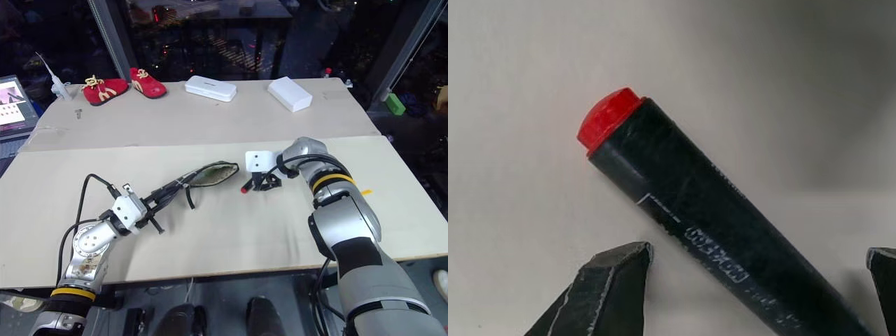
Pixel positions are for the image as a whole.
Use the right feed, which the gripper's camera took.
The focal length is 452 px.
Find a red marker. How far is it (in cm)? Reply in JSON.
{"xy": [743, 257], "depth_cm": 9.8}
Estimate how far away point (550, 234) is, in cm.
9.9
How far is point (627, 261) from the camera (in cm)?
9.0
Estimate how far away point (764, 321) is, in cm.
10.2
